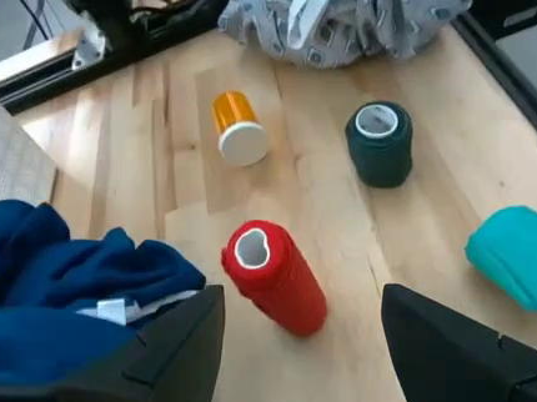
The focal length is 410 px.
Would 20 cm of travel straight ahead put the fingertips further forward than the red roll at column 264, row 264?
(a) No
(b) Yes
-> (b) Yes
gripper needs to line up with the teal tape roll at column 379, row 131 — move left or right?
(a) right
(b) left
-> (a) right
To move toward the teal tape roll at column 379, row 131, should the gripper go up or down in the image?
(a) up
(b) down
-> (a) up
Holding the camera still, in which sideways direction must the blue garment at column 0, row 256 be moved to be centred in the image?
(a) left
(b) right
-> (b) right
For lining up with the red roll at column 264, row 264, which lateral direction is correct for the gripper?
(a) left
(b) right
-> (a) left
